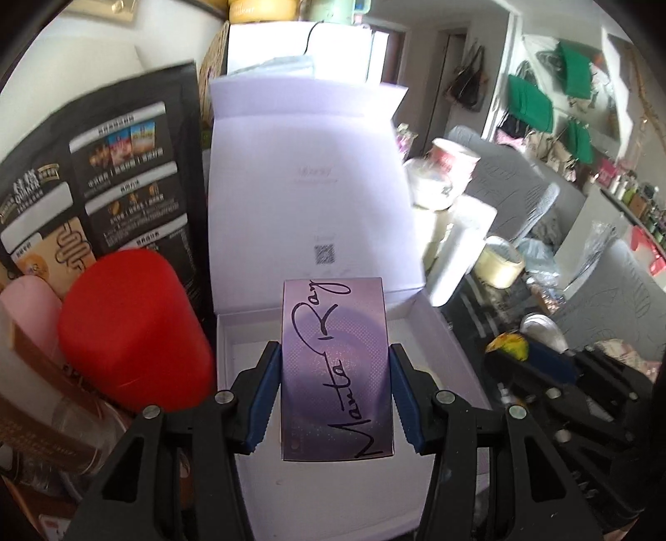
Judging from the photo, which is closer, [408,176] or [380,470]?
[380,470]

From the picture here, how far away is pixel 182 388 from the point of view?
143 mm

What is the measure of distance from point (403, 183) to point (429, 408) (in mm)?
265

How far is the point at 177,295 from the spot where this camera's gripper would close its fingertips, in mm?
99

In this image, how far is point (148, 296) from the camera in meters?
0.118

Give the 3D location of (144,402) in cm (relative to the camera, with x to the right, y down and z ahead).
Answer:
(-11.8, 7.6, 11.5)

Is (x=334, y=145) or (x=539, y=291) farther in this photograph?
(x=539, y=291)

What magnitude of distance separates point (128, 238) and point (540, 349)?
0.312 meters

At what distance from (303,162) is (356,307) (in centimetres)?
19.5

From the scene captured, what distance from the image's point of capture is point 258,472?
0.172 meters

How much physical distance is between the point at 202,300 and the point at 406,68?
12.082 feet

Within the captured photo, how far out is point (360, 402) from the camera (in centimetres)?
10.3

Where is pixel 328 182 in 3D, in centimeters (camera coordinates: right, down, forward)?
(-0.3, -10.5, 25.6)

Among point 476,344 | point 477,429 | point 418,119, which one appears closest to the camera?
point 477,429

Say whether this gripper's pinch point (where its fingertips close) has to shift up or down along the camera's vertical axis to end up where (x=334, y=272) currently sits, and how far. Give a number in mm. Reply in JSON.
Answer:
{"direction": "up", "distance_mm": 44}

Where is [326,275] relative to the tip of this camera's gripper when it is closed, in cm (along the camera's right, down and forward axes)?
(-0.5, -4.1, 11.8)

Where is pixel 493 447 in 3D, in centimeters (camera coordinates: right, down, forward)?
(5.5, 5.6, 6.0)

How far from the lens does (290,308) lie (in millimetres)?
121

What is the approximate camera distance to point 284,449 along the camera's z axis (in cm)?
9.3

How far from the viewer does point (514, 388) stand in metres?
0.100

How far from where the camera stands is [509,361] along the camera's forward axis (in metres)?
0.110

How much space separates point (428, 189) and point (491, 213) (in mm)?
159

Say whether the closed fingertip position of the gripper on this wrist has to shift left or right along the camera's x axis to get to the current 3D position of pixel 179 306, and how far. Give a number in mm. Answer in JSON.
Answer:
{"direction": "left", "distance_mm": 93}

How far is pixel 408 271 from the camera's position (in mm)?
273

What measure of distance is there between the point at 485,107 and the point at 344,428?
207.2cm

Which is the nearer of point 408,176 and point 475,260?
point 408,176

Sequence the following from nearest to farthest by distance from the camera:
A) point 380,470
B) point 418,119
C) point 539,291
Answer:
point 380,470
point 539,291
point 418,119
